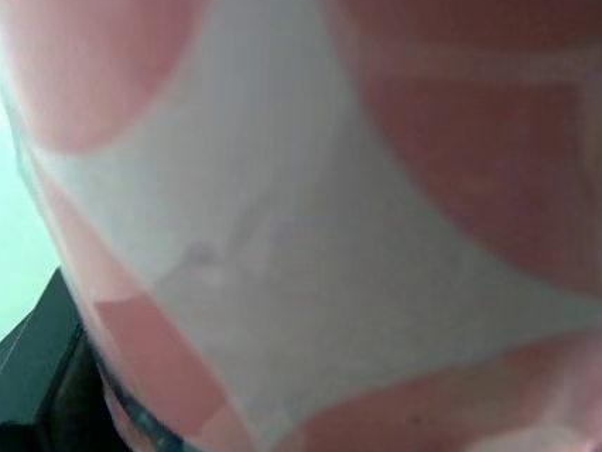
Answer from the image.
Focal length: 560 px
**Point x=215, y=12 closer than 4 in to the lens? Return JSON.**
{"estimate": true}

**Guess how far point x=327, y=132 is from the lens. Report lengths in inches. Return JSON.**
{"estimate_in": 2.2}

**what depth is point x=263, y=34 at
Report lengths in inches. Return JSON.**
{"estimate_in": 2.2}

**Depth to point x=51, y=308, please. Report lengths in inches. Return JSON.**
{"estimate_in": 2.7}

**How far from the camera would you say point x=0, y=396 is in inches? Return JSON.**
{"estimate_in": 2.4}

